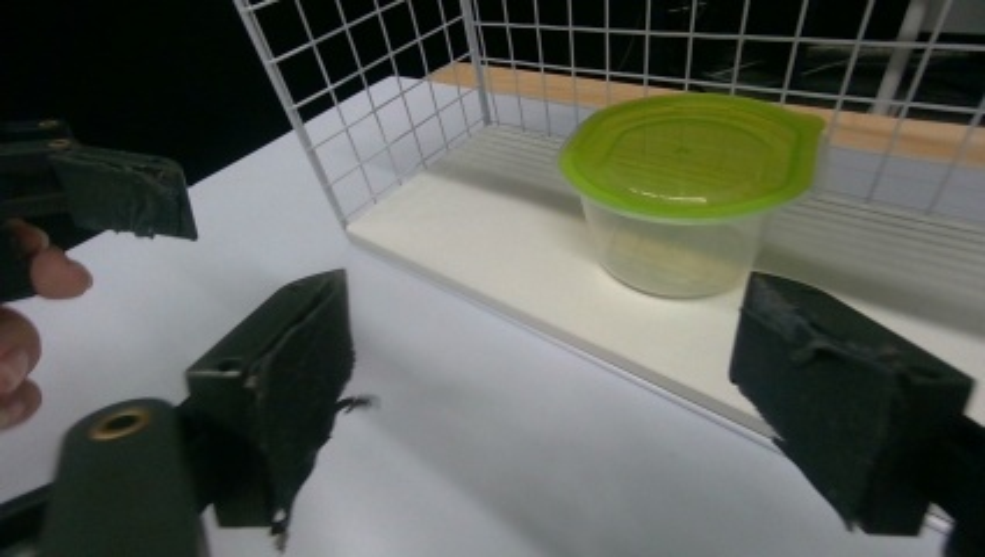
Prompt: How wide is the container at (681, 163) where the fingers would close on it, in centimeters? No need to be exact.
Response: 8 cm

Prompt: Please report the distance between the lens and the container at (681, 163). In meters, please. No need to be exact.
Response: 0.22 m

